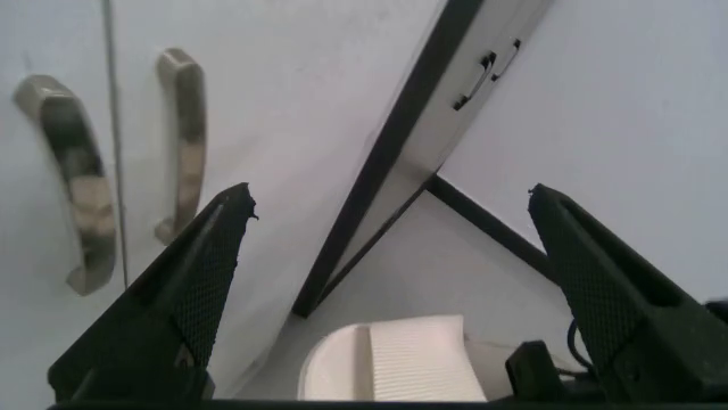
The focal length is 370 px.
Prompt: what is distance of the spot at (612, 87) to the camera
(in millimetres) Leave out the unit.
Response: 913

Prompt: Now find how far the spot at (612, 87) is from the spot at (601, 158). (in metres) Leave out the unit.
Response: 0.195

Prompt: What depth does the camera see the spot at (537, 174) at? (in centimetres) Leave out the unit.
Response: 110.3

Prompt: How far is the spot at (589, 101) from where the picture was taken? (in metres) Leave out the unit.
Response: 0.958

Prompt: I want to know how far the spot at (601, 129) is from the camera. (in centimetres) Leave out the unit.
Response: 97.9

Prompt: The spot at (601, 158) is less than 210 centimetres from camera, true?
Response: Yes.

